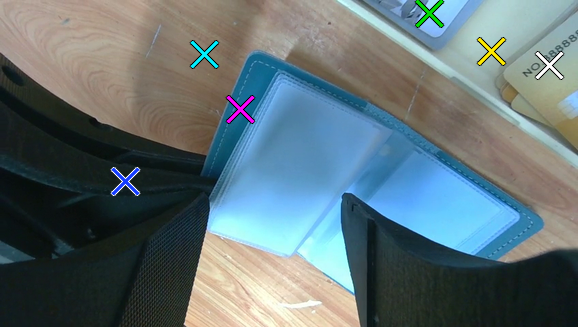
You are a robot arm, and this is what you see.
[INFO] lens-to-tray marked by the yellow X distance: 12.1 cm
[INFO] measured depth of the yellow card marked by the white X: 11.0 cm
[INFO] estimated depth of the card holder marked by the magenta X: 13.1 cm
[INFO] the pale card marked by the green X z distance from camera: 11.5 cm
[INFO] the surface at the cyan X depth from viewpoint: 16.0 cm
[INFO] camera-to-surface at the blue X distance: 11.5 cm
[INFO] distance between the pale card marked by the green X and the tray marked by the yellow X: 3.2 cm
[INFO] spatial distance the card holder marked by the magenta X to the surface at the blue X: 5.5 cm
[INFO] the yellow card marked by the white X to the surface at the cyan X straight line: 15.4 cm
